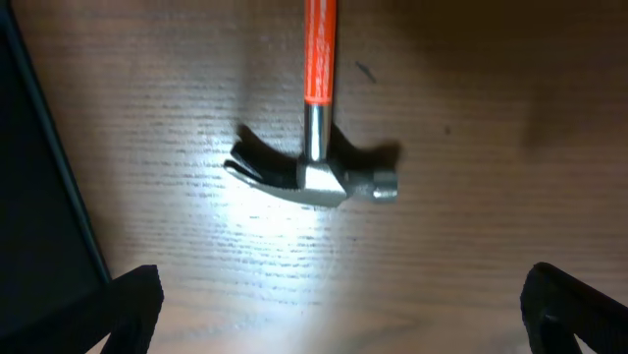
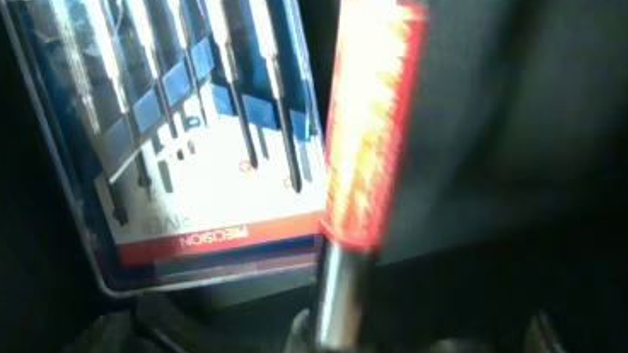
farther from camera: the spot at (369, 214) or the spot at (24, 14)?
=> My answer is the spot at (24, 14).
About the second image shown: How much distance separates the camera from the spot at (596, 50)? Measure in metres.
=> It's 0.147 m away.
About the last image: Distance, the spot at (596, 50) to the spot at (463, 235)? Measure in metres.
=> Just about 0.061 m.
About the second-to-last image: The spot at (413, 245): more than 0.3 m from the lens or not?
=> no
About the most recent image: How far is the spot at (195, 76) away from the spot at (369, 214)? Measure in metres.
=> Roughly 0.074 m.
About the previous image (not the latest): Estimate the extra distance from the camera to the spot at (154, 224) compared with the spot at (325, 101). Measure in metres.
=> The spot at (154, 224) sits 0.042 m further back.
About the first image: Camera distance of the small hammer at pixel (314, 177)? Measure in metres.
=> Around 0.121 m.
